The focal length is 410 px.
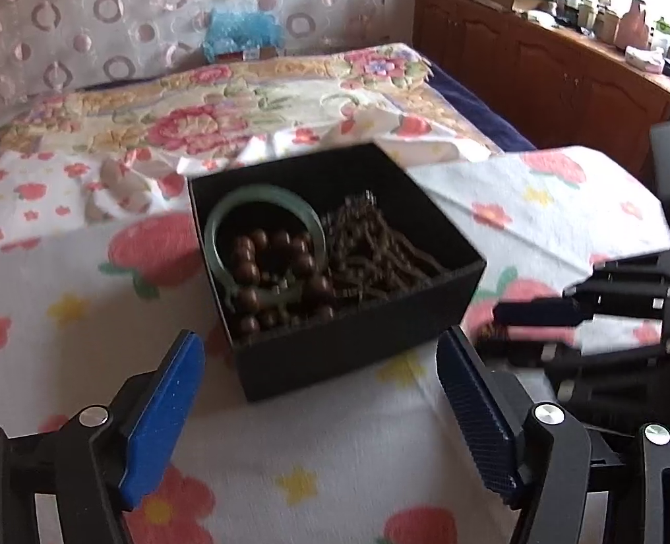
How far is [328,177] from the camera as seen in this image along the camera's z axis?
26.3cm

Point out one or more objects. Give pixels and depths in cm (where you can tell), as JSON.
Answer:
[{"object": "brown bead bracelet", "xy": [270, 256]}, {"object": "black box", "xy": [355, 349], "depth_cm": 19.1}, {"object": "cluttered wooden cabinet", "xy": [553, 72], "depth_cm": 124.7}, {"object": "green bangle", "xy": [217, 237]}]

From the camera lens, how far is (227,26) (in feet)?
5.372

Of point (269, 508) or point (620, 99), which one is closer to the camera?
point (269, 508)

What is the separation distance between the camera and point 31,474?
0.191ft

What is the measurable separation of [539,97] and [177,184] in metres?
1.388

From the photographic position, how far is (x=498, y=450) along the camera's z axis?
0.238 feet

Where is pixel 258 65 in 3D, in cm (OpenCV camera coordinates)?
(-25.2, -67.5, 119.5)

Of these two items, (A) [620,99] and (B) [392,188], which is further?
(A) [620,99]

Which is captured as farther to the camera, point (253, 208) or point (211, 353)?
point (253, 208)

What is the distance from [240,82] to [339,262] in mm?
1092

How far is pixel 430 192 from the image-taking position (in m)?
0.322

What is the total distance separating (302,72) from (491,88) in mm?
929

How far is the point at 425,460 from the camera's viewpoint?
0.177 metres

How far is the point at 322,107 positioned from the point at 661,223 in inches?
35.60

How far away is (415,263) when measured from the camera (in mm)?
239

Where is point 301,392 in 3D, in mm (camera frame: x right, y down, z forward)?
(-17, 62, 202)

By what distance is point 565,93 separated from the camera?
1.234 metres
